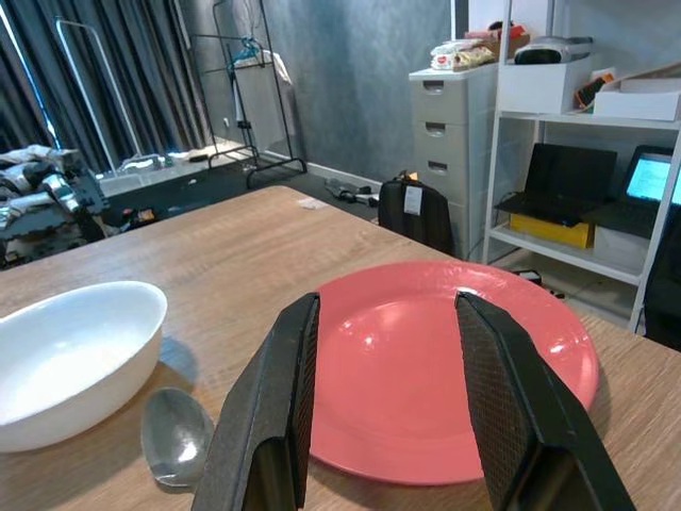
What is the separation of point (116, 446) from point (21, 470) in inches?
2.19

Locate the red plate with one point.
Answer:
(447, 361)

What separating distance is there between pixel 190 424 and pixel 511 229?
1375mm

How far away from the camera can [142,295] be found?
0.362 metres

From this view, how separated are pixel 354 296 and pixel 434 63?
1309mm

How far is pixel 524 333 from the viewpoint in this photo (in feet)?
0.270

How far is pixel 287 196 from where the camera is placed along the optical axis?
67.9 cm

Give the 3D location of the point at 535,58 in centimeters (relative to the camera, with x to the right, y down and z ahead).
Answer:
(53.9, -53.4, 118.9)

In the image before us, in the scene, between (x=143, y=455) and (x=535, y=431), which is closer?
(x=535, y=431)

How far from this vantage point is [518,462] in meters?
0.068

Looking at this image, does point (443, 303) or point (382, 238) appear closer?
point (443, 303)

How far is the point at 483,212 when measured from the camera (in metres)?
1.514

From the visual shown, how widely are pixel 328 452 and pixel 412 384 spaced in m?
0.073

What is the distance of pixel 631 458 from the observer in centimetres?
20.8

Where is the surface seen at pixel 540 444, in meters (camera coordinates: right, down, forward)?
(0.030, 0.029, 0.064)

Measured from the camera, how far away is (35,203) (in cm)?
161.9

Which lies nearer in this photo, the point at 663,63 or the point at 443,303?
the point at 443,303

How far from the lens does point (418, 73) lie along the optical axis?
143.5 centimetres
